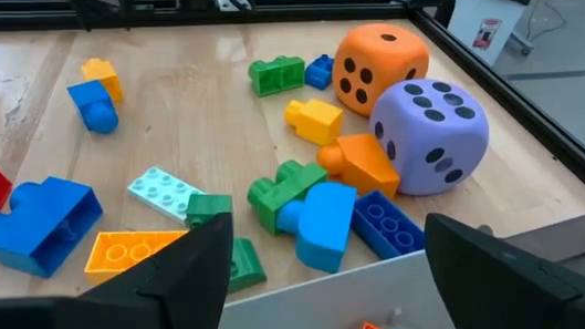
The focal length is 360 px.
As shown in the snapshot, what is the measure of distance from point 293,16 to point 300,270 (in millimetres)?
454

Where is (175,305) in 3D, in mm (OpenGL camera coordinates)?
(-22, -26, -65)

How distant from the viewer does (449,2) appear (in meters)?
0.64

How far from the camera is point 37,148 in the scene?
34.4 cm

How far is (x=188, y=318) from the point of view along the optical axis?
0.236 feet

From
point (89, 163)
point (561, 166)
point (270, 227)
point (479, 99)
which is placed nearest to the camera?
point (270, 227)

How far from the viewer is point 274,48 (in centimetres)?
52.1

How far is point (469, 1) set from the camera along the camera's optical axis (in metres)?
1.81

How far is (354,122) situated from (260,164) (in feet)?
0.41

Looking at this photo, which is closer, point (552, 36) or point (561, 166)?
point (561, 166)

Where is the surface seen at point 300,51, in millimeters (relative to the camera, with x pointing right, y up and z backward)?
(11, 163, -517)

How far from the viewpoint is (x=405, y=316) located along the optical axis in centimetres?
23.1

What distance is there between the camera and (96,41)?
50.2cm

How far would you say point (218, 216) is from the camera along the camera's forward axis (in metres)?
0.10

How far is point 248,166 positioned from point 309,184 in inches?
3.15

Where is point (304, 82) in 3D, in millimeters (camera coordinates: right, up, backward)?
(16, 104, -456)

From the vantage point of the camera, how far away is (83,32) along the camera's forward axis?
518 mm

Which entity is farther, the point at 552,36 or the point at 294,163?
the point at 552,36

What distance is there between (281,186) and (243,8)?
386mm

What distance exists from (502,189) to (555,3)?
401.5 centimetres

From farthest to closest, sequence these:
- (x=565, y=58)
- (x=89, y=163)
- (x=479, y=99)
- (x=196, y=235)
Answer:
(x=565, y=58), (x=479, y=99), (x=89, y=163), (x=196, y=235)

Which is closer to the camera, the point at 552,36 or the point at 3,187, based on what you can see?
the point at 3,187

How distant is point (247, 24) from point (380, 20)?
233 mm
